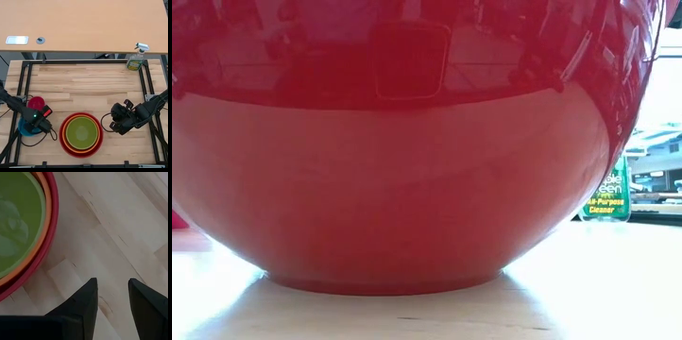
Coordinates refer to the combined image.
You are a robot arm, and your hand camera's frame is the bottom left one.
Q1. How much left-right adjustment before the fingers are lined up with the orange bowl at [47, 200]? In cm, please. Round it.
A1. 8 centimetres to the left.

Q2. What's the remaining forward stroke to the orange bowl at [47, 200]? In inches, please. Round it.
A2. 5 inches.

